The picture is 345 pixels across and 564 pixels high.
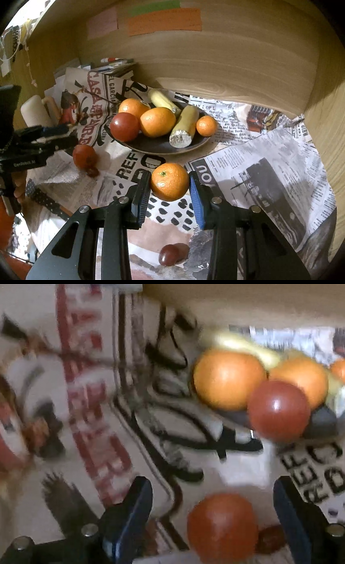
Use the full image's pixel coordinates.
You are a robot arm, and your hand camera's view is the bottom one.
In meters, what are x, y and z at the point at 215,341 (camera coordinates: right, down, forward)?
(0.048, -0.095, 0.272)

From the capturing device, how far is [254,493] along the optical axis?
0.18m

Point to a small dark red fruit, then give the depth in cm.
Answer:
(271, 540), 14.5 cm

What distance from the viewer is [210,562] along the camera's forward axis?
0.469 feet

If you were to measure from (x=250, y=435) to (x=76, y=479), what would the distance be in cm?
15.7

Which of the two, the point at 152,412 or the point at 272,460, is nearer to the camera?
the point at 272,460

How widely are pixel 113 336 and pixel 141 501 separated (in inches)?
6.05

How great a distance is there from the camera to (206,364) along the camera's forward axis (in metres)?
0.20

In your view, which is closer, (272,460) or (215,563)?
(215,563)

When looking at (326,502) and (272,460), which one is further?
(272,460)

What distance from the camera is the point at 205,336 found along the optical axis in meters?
0.28

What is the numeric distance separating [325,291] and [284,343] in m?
0.12

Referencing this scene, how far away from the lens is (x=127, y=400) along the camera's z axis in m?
0.26

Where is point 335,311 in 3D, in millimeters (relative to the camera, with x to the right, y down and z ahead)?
(272, -196, 328)

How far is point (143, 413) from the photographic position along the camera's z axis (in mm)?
239

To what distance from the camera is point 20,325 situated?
0.16 m

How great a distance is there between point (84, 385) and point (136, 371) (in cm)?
5.2

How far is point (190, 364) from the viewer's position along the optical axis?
0.30m
